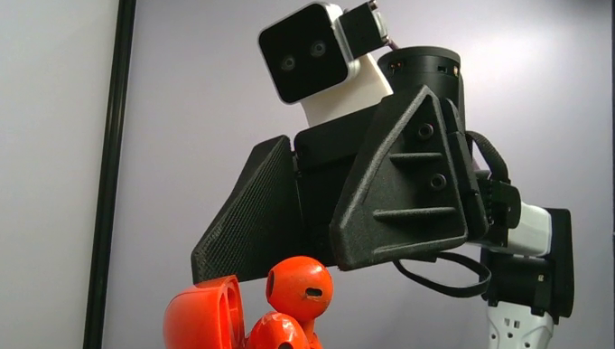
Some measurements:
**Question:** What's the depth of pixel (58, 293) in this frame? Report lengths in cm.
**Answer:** 78.3

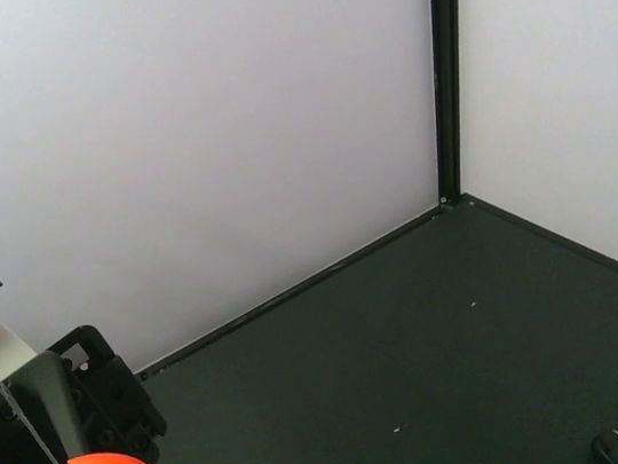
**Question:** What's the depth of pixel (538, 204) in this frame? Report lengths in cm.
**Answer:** 82.3

